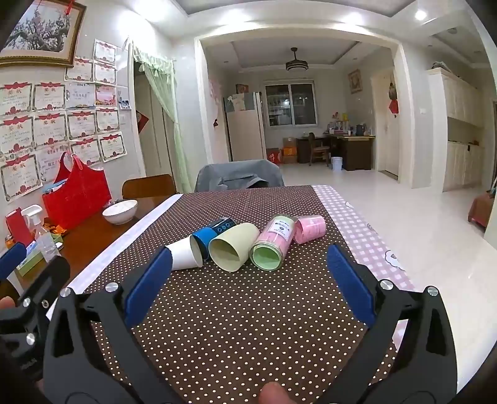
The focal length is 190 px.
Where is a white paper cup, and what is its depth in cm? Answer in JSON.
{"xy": [183, 255], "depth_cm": 35.4}
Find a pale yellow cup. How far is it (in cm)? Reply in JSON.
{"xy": [234, 246], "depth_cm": 34.1}
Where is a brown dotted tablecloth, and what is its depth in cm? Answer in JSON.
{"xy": [248, 311], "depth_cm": 26.9}
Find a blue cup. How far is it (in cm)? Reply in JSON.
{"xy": [211, 231], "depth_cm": 41.3}
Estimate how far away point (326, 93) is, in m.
4.399
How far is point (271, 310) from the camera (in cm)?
26.4
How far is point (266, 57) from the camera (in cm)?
356.2
